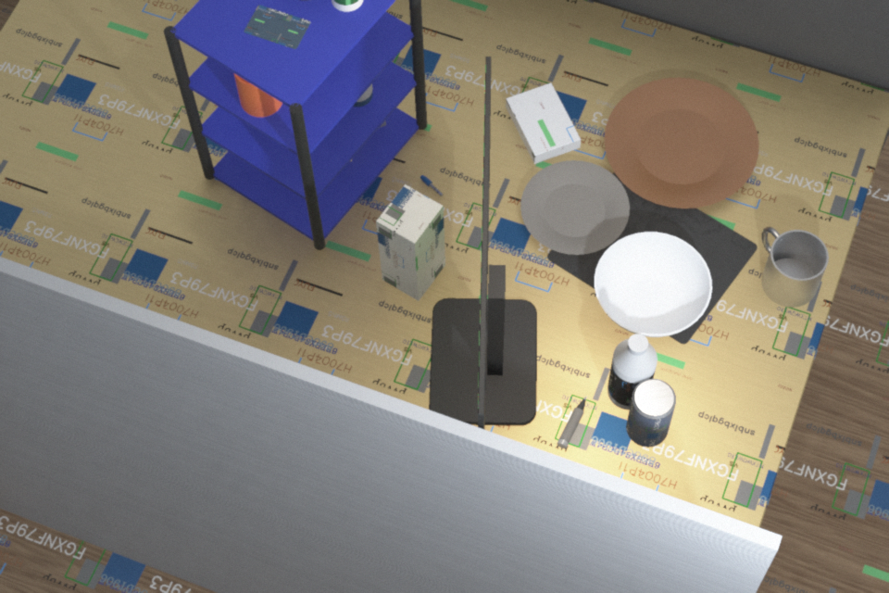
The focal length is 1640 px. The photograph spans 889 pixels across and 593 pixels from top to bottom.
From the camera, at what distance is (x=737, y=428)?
257.5cm

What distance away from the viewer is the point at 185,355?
7.398 ft

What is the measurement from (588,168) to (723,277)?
0.970ft

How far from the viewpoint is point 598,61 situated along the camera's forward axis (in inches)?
113.99

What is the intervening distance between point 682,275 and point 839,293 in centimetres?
116.5

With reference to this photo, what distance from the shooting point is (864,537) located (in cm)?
346.3

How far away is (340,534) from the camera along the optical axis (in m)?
2.717

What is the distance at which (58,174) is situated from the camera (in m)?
2.809

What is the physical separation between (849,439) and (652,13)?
114.6 centimetres

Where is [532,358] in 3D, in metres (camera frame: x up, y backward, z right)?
(-0.098, -2.626, 0.140)

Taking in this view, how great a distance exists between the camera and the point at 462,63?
2899 mm

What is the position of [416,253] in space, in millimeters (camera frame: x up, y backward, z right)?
(67, -2544, -44)

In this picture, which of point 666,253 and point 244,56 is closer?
point 244,56

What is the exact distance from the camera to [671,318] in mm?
2656

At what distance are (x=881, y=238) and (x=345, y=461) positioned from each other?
72.86 inches

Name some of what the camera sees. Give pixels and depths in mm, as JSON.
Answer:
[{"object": "bottle", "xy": [630, 369], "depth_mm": 2477}, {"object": "plate", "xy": [682, 143], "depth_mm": 2809}]

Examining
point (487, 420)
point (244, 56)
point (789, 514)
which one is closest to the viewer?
point (244, 56)

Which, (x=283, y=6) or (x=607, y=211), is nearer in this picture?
(x=283, y=6)
